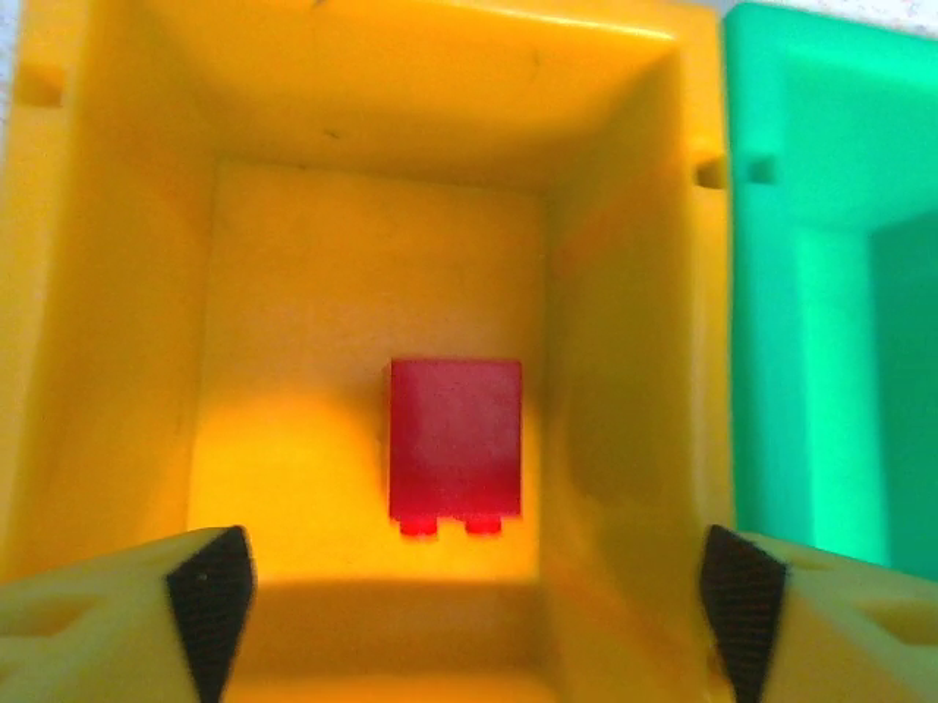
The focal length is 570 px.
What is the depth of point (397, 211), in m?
0.17
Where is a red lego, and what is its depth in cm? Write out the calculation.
Position in the image: (455, 406)
Edge pixels: (455, 361), (455, 517)
Size in the image = 517 − 361 = 156 px
Real size ≈ 3.7 cm
Depth = focal length × real size ÷ size in the image = 570 × 3.7 ÷ 156 = 13.5 cm
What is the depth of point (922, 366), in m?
0.18
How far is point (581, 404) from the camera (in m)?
0.14
